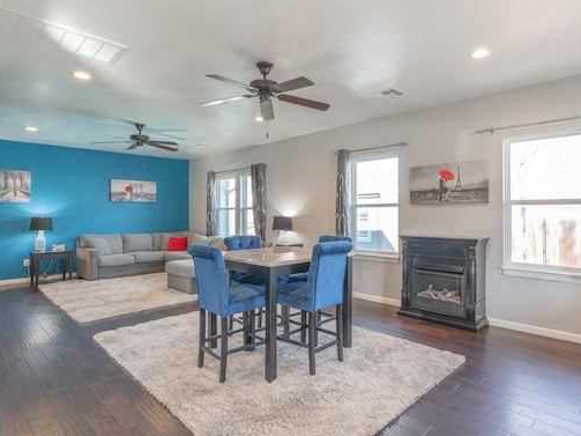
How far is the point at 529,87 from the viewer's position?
3.58 metres

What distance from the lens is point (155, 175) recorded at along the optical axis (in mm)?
8737

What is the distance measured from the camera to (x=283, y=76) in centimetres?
351

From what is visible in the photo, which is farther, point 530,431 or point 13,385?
point 13,385

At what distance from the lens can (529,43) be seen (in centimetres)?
268

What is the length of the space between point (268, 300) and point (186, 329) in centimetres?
167

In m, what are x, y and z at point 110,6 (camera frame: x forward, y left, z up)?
(2.39, 1.22, 1.44)

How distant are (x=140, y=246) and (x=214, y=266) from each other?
611cm

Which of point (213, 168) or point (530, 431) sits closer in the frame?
point (530, 431)

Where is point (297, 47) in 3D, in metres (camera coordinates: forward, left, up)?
(2.90, -0.07, 1.46)

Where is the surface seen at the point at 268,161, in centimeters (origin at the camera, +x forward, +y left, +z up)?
(699, 43, 116)

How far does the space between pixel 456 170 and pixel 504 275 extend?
4.53 ft

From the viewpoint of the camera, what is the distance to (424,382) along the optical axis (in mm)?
2642

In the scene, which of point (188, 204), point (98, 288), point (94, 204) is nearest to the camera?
point (98, 288)

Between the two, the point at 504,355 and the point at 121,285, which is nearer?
the point at 504,355

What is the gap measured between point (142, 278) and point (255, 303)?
16.2 ft

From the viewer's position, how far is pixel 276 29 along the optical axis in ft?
8.58

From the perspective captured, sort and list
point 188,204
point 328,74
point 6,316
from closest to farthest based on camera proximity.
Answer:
point 328,74, point 6,316, point 188,204

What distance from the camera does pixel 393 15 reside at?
237 centimetres

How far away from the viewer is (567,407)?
2264 mm

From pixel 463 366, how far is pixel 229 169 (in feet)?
20.7

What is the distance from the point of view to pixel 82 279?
712 centimetres

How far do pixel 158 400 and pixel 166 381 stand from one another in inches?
10.5
